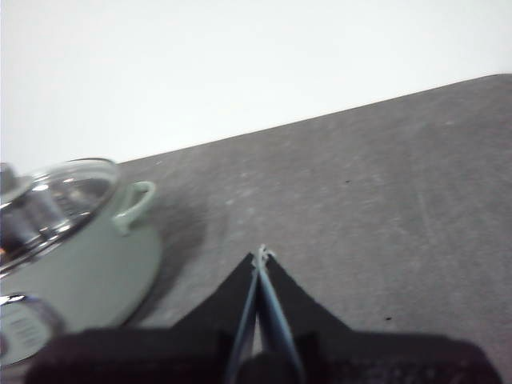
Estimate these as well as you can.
TCP approach distance the pot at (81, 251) - 18.8 cm
side offset from the fingertips to the pot - left 17.3 cm
the lid sideways distance from gripper - left 28.0 cm
